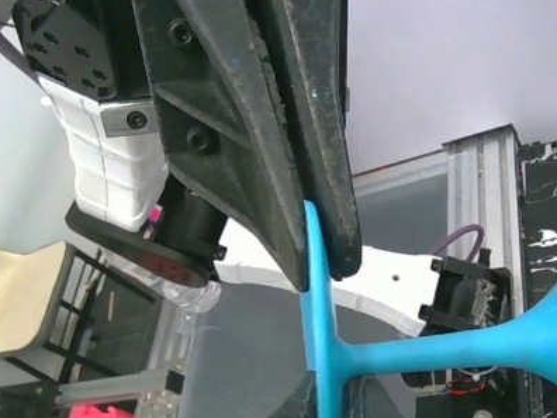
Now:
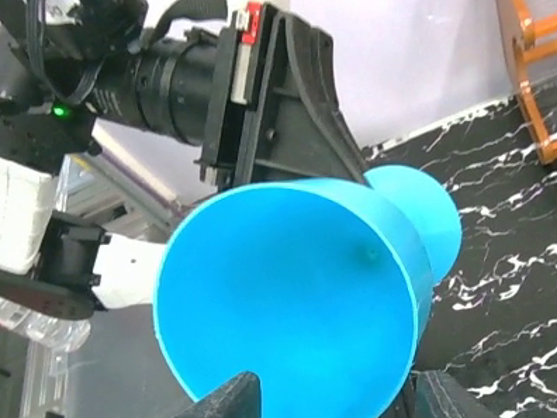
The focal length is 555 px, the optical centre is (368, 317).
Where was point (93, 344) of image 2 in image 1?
[221, 309]
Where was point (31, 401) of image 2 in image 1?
[159, 354]
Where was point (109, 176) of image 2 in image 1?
hidden
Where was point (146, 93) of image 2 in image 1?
moved
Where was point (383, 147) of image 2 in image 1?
out of view
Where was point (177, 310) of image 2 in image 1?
moved
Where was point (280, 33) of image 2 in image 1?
moved
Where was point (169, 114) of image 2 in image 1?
moved
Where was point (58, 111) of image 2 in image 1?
moved
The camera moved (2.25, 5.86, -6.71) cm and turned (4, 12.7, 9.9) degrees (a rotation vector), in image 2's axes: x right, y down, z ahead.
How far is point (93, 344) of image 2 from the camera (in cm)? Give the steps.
In image 1: (221, 309)
Lens distortion: small
Corrected for the turn = (221, 309) rotated by (-4, -12.7, -9.9) degrees = (83, 388)
Shift in y = 388 - 344 = 44 px
Pixels from centre = 388 - 317 = 71 px
Depth = (focal length * move down - pixels from centre * move ahead) / shift = (555 * 5.86 - 71 * (-6.71)) / 44 = (3252.3 - (-476.41)) / 44 = 3728.71 / 44 = 84.7 cm
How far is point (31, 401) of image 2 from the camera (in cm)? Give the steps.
In image 1: (159, 354)
Lens distortion: small
Corrected for the turn = (159, 354) rotated by (-4, -12.7, -9.9) degrees = (15, 452)
Shift in y = 452 - 401 = 51 px
Pixels from centre = 452 - 317 = 135 px
Depth = (focal length * move down - pixels from centre * move ahead) / shift = (555 * 5.86 - 135 * (-6.71)) / 51 = (3252.3 - (-905.85)) / 51 = 4158.15 / 51 = 81.5 cm
